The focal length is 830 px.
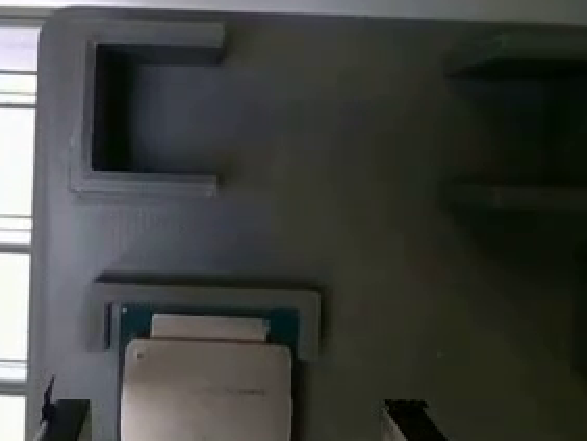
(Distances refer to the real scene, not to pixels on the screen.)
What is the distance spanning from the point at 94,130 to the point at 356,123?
7.4cm

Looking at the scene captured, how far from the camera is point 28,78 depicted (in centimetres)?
21.4

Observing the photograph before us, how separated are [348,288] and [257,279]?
0.080ft

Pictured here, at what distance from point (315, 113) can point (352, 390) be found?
0.074 metres

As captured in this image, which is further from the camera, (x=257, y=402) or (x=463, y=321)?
(x=463, y=321)

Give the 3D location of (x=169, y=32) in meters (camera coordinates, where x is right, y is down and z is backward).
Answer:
(-0.027, -0.041, -0.176)

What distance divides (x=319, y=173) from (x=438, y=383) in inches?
2.54

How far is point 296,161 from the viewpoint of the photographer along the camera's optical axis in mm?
219

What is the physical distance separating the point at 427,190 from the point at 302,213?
3.3 cm

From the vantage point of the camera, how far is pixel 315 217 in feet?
0.723

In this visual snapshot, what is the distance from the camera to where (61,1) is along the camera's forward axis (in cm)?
21.3

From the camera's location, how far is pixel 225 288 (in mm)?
207

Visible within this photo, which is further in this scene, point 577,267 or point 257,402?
point 577,267

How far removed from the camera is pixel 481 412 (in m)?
0.231

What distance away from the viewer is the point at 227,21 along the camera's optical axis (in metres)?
0.216

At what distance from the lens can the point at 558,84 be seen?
22.0 centimetres

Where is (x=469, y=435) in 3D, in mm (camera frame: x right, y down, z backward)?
(46, 57, -231)

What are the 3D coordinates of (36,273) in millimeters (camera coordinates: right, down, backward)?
(-68, 14, -212)

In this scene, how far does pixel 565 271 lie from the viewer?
231 mm
